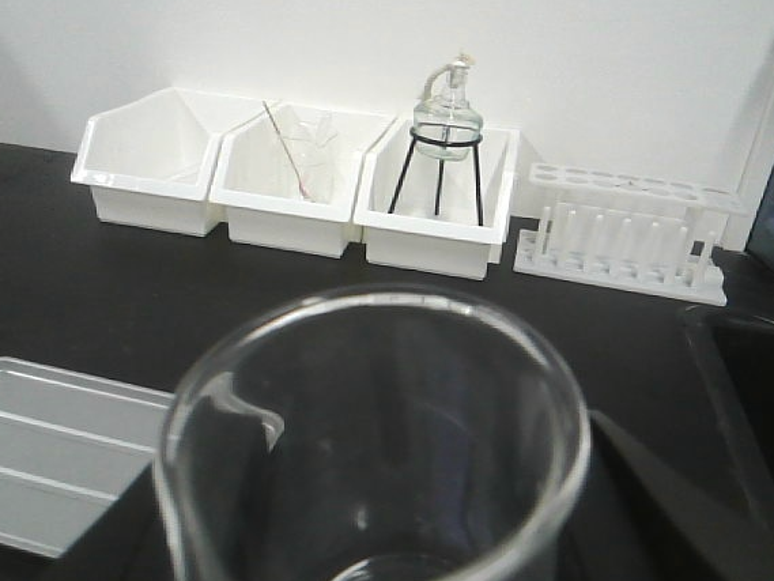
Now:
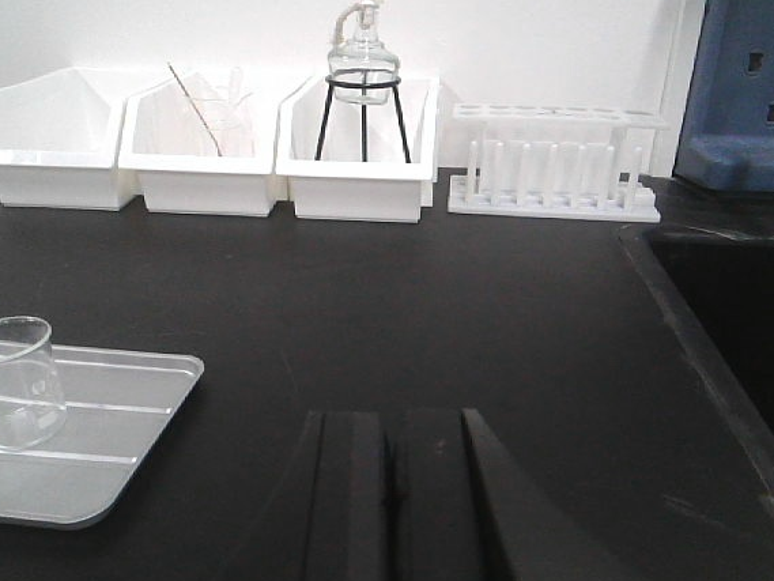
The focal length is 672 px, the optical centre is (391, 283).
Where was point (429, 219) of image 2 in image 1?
[494, 277]
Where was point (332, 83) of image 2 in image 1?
[415, 137]
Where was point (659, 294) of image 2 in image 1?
[715, 393]
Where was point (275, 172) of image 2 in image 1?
[352, 220]
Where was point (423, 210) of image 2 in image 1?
[490, 266]
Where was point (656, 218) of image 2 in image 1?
[722, 301]
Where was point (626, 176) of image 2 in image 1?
[699, 246]
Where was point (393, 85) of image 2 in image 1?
[474, 144]
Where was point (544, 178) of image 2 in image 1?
[614, 246]
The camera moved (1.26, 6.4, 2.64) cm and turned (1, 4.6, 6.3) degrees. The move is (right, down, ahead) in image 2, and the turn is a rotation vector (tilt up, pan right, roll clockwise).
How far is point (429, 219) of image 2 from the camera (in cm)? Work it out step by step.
Match in image 1: (494, 277)
Lens distortion: small
Without the rotation = (494, 277) rotated by (-1, -4.6, -6.3) degrees = (439, 280)
Parallax in y = 280 − 219 = 61 px
Pixels from centre = 280 − 283 = -3 px
Depth = (focal length × move down − pixels from centre × move ahead) / parallax = (672 × 6.4 − (-3) × 2.64) / 61 = (4300.8 − (-7.92)) / 61 = 4308.72 / 61 = 70.6 cm
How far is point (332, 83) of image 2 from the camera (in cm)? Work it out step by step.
Match in image 1: (415, 137)
Lens distortion: small
Without the rotation = (415, 137) rotated by (-1, -4.6, -6.3) degrees = (346, 150)
Parallax in y = 150 − 83 = 67 px
Pixels from centre = 150 − 283 = -133 px
Depth = (focal length × move down − pixels from centre × move ahead) / parallax = (672 × 6.4 − (-133) × 2.64) / 67 = (4300.8 − (-351.12)) / 67 = 4651.92 / 67 = 69.4 cm
